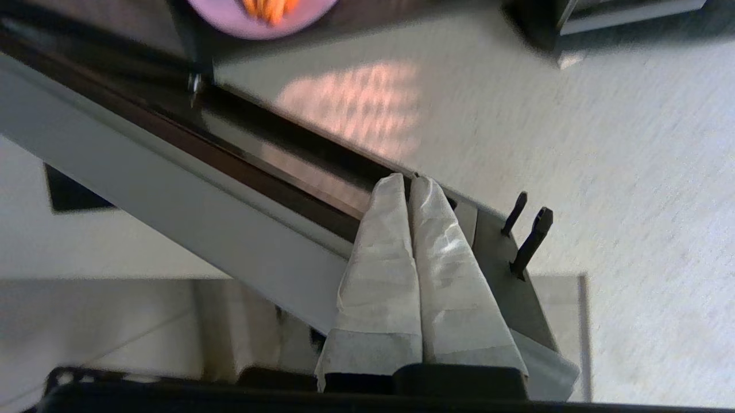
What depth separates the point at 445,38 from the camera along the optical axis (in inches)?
13.93

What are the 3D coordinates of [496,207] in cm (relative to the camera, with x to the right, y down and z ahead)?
(12.7, 0.0, 36.4)

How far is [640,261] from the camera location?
336 millimetres

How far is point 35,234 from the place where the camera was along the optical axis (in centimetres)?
58.0

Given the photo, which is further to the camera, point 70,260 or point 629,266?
point 70,260

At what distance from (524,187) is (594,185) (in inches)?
2.37

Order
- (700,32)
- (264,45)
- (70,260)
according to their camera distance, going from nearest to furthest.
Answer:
(700,32) → (264,45) → (70,260)

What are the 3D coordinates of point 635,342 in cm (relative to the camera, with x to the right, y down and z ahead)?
(25.5, 12.9, 34.7)

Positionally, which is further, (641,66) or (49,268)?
(49,268)

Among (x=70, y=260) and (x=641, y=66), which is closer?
(x=641, y=66)

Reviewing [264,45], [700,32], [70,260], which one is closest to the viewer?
[700,32]

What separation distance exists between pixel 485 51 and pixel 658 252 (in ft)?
0.80

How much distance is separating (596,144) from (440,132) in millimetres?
142

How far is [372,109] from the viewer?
0.38 m

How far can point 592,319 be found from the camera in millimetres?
355

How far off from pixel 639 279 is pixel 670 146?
4.82 inches

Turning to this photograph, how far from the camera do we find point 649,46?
309 millimetres

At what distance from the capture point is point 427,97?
1.204 feet

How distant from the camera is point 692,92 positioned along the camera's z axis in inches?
12.07

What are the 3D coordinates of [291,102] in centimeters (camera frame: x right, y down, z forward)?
(-8.5, -11.6, 40.6)

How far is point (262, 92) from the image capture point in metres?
0.41

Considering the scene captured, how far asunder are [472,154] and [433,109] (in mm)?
59

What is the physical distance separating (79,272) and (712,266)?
0.79 meters
